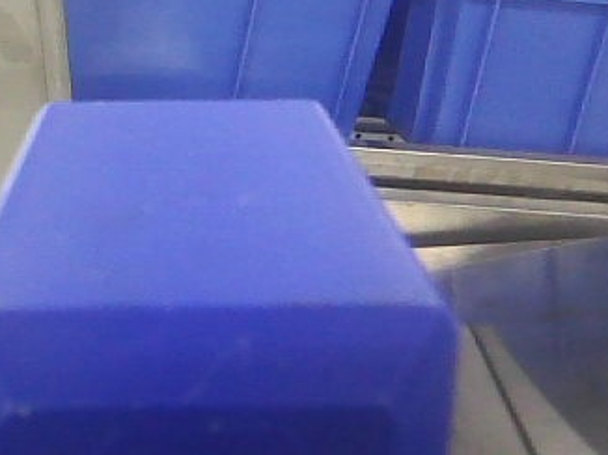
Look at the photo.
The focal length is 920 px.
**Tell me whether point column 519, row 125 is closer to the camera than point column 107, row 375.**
Nope.

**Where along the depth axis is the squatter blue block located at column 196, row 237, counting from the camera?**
Close to 8.7 centimetres.

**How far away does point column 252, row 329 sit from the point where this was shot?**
Maybe 7.4 centimetres.

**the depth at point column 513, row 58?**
I'd estimate 77.9 centimetres.

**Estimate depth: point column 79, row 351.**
Maybe 7.2 centimetres.

